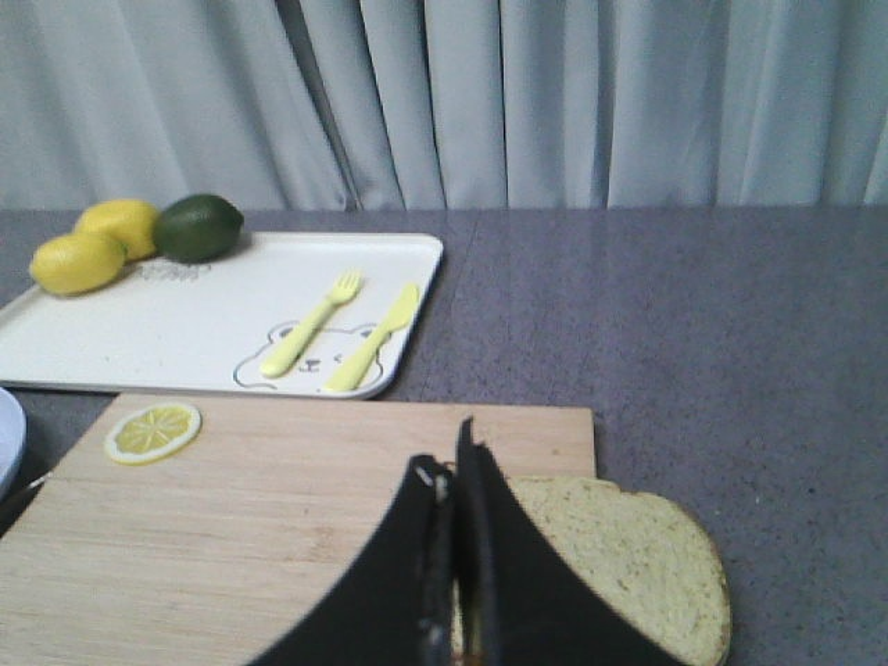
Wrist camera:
the bread located at (x=633, y=544) side-to-side offset relative to the gripper: Right 0.087 m.
the bread located at (x=633, y=544) depth along approach from fingertips: 0.170 m.
EE vertical move in image to aim at the bread located at (x=633, y=544): Down.
